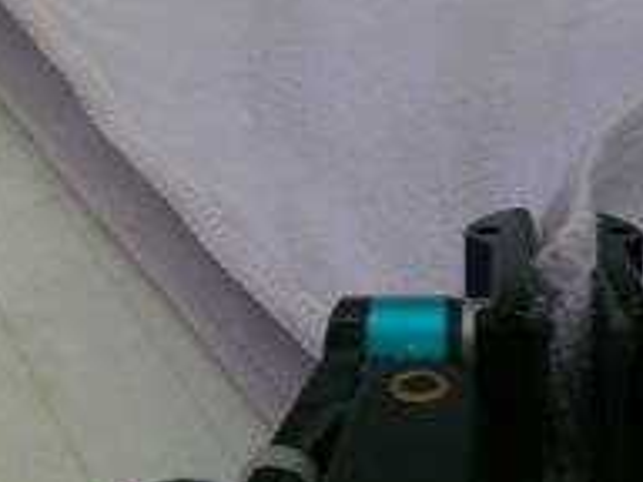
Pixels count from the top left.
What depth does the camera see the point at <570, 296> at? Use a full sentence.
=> The point at <570, 296> sits 8.9cm from the camera.
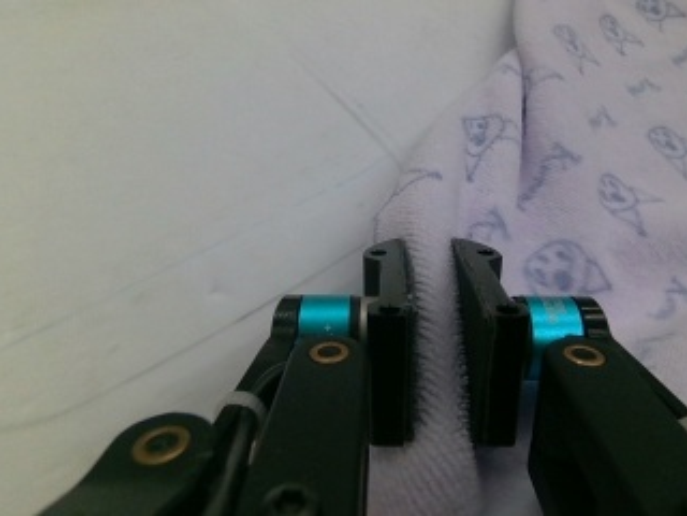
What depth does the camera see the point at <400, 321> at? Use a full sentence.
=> The point at <400, 321> sits 7.9cm from the camera.
